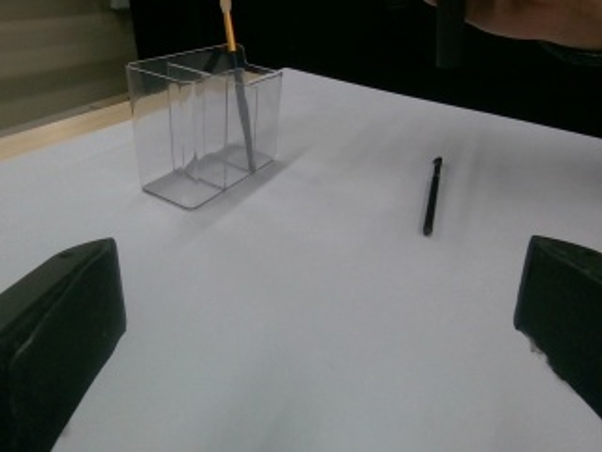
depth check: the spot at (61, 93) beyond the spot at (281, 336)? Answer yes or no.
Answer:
Yes.
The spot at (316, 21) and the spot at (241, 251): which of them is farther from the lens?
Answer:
spot at (316, 21)
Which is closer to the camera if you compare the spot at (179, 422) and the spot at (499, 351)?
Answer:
spot at (179, 422)
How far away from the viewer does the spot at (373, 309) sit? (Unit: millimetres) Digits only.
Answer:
251
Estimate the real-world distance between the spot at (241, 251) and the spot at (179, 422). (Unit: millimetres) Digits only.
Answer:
127
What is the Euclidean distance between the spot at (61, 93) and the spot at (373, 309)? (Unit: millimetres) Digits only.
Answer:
1612
